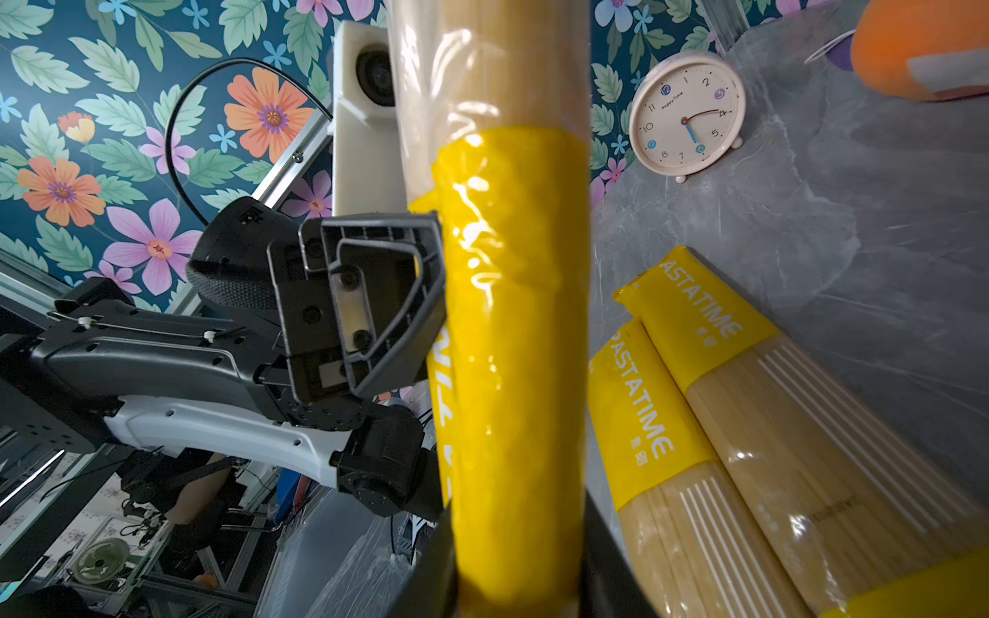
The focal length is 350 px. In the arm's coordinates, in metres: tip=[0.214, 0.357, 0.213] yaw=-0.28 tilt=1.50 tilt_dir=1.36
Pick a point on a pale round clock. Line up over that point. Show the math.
Pale round clock: pixel (688, 104)
Spot straight below the gripper: below the image
Offset right in the image ≈ 0.185 m
Offset up in the image ≈ 0.398 m
Image right, in the arm's axes = (cos(yaw), sin(yaw)) = (cos(-0.28), sin(-0.28)) = (0.961, -0.276)
Image up, in the arm's axes = (-sin(yaw), cos(yaw)) = (0.276, 0.961)
Move = offset right · image right + offset up · image up = 0.185 · (0.961, -0.276) + 0.398 · (0.276, 0.961) = (0.288, 0.331) m
New position = tip + move = (0.214, 0.357) + (0.288, 0.331) = (0.502, 0.688) m
Distance to move = √(0.288² + 0.331²) = 0.439 m
Lined up before the move (within 0.02 m)? 0.439 ≥ 0.02, so no
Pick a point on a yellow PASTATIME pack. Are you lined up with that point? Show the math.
Yellow PASTATIME pack: pixel (650, 436)
Spot straight below the gripper: below the image
Offset right in the image ≈ -0.014 m
Offset up in the image ≈ 0.117 m
Image right, in the arm's axes = (cos(yaw), sin(yaw)) = (cos(-0.28), sin(-0.28)) = (0.961, -0.276)
Image up, in the arm's axes = (-sin(yaw), cos(yaw)) = (0.276, 0.961)
Move = offset right · image right + offset up · image up = -0.014 · (0.961, -0.276) + 0.117 · (0.276, 0.961) = (0.019, 0.116) m
New position = tip + move = (0.214, 0.357) + (0.019, 0.116) = (0.233, 0.473) m
Distance to move = √(0.019² + 0.116²) = 0.118 m
Lined up (within 0.02 m)? 0.118 ≥ 0.02, so no
